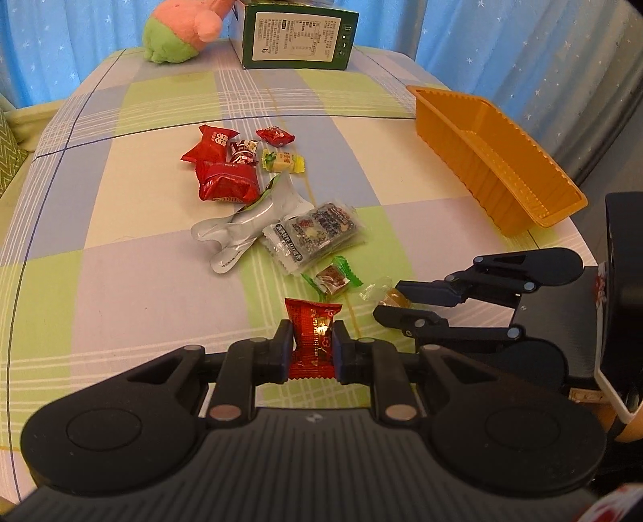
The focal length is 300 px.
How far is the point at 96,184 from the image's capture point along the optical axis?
0.252 m

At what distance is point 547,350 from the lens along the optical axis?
112 mm

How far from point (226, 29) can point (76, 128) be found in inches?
17.98

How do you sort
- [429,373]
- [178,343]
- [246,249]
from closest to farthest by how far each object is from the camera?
[429,373], [178,343], [246,249]

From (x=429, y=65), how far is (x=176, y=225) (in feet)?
3.098

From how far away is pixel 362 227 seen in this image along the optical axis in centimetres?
25.7

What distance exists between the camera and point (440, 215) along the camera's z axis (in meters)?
0.310

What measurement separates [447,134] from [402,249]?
183mm

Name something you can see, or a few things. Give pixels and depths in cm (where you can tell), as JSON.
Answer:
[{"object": "orange tray", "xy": [494, 160]}, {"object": "red snack packet", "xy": [311, 333], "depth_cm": 14.3}]

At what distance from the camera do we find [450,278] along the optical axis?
19.9cm

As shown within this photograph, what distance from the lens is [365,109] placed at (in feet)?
1.364

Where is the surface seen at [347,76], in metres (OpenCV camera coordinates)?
(0.063, -0.330, 0.485)

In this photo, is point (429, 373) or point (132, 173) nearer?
point (429, 373)

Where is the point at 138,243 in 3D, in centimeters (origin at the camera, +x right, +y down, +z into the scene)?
(-15.0, -0.9, 22.6)

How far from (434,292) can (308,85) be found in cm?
38.7

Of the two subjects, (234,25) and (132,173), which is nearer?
(132,173)

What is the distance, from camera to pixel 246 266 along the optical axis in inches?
9.17

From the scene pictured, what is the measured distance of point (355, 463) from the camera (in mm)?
46
